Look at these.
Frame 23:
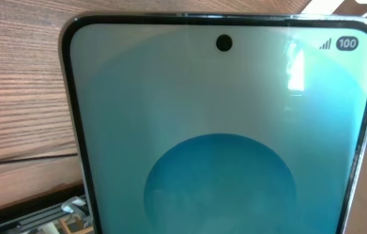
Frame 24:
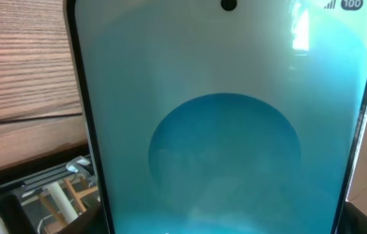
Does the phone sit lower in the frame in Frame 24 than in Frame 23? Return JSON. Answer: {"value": "no"}
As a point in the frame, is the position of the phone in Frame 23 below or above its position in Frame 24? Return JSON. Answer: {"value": "below"}
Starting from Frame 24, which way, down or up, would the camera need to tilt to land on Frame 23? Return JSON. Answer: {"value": "up"}
